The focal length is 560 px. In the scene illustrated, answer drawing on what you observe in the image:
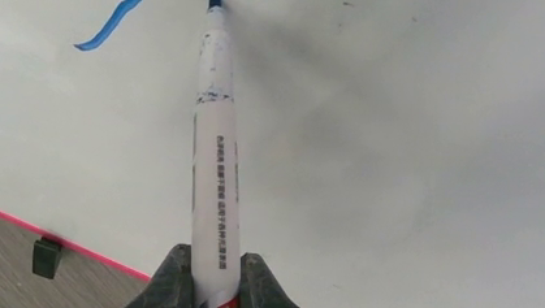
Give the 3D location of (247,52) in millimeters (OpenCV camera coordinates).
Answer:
(-7, -28, 161)

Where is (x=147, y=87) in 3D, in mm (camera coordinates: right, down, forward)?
(-42, -22, 186)

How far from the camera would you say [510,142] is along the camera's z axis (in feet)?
0.516

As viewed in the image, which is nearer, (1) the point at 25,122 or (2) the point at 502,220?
(2) the point at 502,220

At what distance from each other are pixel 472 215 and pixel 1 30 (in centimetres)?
16.7

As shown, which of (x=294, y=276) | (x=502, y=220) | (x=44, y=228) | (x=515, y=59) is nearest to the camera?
(x=515, y=59)

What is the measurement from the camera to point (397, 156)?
0.575 ft

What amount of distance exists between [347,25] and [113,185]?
0.459ft

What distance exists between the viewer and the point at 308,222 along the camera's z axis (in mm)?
220

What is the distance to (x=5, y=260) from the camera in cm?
33.6

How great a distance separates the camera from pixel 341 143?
17.8 centimetres

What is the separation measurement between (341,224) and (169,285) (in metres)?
0.112

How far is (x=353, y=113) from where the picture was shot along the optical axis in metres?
0.167

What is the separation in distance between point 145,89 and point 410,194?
0.309 feet

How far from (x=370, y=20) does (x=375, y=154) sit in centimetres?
5.0

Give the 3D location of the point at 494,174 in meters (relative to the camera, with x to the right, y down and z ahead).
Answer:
(0.064, 0.006, 0.168)

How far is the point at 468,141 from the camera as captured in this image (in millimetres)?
161

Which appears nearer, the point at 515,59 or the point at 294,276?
the point at 515,59

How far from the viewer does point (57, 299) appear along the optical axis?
1.126ft

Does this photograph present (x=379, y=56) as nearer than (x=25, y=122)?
Yes

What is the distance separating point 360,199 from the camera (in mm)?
197

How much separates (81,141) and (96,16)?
7.0 cm

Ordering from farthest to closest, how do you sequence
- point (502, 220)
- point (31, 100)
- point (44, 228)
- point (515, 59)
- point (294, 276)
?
point (44, 228), point (294, 276), point (31, 100), point (502, 220), point (515, 59)
